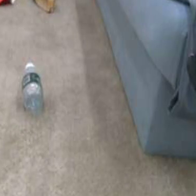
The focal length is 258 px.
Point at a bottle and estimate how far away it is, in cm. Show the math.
Position in the image: (32, 87)
Edge pixels: (29, 62), (35, 113)
Size in pixels = √((35 − 29)² + (113 − 62)²) = 51 px
Physical size ≈ 14.9 cm
Depth = focal length × physical size ÷ size in pixels = 258 × 14.9 ÷ 51 = 75.4 cm
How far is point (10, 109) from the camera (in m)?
0.741
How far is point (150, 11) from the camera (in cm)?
57.9
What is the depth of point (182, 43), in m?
0.486
